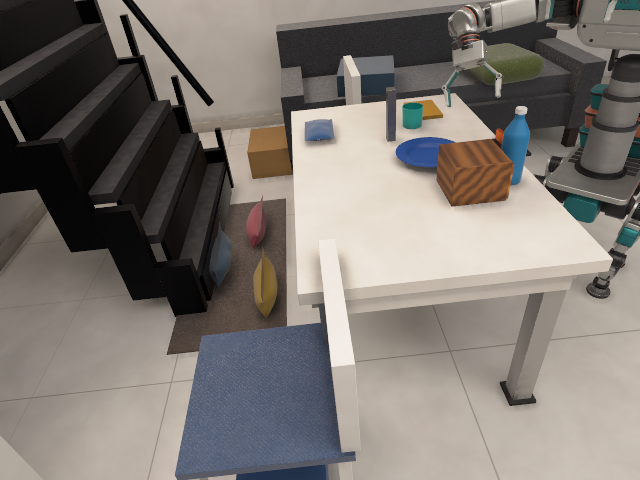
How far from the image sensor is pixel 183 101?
110.79 inches

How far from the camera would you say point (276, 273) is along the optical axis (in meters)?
2.382

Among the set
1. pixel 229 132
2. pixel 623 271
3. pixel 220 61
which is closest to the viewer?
pixel 623 271

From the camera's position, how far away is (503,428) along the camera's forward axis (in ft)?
5.231

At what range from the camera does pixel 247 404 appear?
125.6 centimetres

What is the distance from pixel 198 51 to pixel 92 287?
226.1 centimetres

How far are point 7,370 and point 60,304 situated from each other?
0.421 metres

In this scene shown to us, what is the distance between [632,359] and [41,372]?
2527mm

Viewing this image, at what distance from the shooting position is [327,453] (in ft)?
3.681

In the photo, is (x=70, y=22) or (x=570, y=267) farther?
(x=70, y=22)

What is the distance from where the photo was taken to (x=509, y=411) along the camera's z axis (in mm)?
1644

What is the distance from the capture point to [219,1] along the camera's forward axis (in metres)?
3.510

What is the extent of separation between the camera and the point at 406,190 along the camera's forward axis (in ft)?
5.090

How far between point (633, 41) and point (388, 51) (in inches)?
79.73

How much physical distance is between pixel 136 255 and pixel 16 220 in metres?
1.490

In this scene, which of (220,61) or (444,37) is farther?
(220,61)

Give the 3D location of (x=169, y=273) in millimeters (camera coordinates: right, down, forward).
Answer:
(-693, 154, 2032)

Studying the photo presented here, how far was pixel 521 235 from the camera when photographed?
4.243 ft

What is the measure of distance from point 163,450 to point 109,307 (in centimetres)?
93.9

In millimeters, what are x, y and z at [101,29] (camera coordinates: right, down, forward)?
(-1209, -1165, 2442)

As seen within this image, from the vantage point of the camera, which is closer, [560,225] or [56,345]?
[560,225]

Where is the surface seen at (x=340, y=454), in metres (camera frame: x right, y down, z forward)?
(0.052, 0.543, 1.117)

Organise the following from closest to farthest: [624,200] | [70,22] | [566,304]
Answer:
[624,200]
[566,304]
[70,22]
